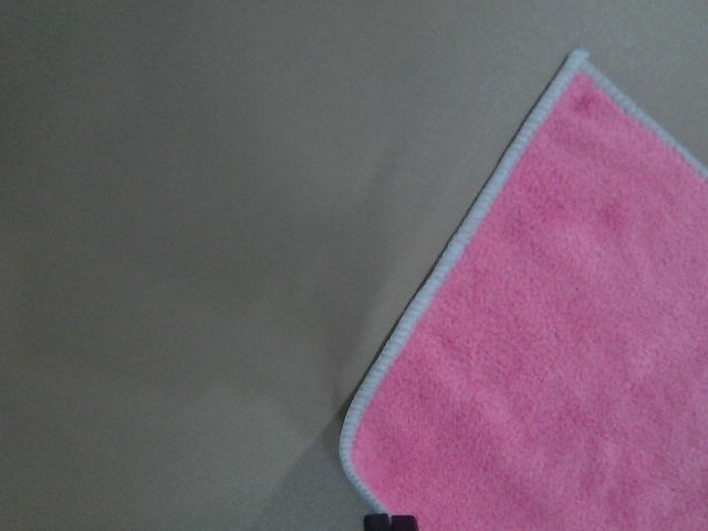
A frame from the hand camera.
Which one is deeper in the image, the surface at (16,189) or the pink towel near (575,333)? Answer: pink towel near (575,333)
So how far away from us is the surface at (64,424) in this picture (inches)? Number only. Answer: 7.4
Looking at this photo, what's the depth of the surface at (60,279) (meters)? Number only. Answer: 0.186
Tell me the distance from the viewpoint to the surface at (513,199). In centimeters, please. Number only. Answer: 22.3
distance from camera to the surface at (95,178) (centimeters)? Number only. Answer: 18.7
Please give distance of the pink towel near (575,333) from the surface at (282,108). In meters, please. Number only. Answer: 0.159
